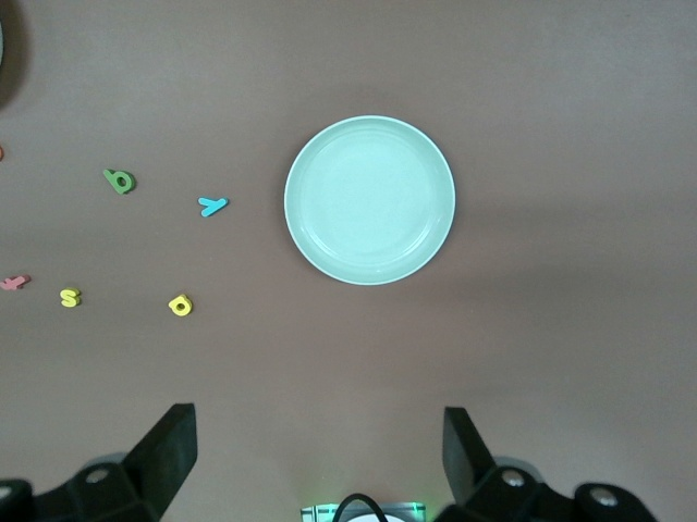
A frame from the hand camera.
What distance separates the point at (x=612, y=37) from the camera, in centimetres? Tell me briefly.

Close to 46.0 cm.

Depth of the point at (x=413, y=277) from the viewer, in centimetres? Tell me briefly.

Close to 54.4 cm.

Depth-wise, which is further back, the point at (x=418, y=493) or the point at (x=461, y=298)? Tell me briefly.

The farther one is the point at (x=418, y=493).

Checking: how far is the point at (x=99, y=257) from my camera right now, in centimetres? Tell me briefly.

53.5 cm from the camera.

From where this photo was taken, how far away is the point at (x=159, y=228), in centimetres? Tell me briefly.

Maybe 52.4 cm.

How far is the point at (x=461, y=298) from the point at (x=159, y=228), in centimetres? Tell me briefly.

That's roughly 39.5 cm.

What is the distance between the camera and the point at (x=363, y=499), in centimetres? Tell me briefly.

About 64.5 cm from the camera.

